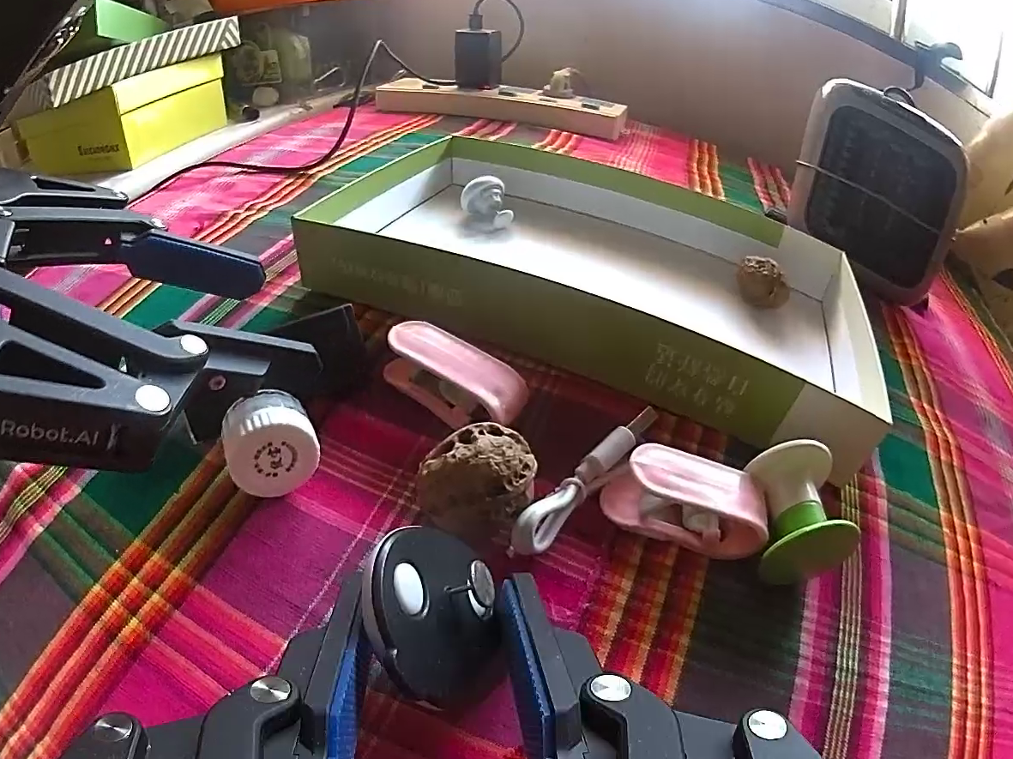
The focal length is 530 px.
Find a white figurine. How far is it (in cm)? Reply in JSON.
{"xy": [481, 200], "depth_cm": 25.5}
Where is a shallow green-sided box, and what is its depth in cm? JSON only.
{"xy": [610, 277], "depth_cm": 23.2}
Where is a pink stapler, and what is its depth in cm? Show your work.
Location: (453, 378)
Opposite edges: (389, 345), (515, 416)
Span in the image = sqrt((515 - 389)^2 + (416 - 345)^2) = 145 px
Actual span: about 4.5 cm
Depth = focal length * actual span / span in the image = 530 * 4.5 / 145 = 16.4 cm
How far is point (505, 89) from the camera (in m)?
0.452
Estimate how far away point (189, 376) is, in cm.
11.8
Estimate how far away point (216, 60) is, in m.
0.421
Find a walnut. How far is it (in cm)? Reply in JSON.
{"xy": [477, 474], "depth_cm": 13.0}
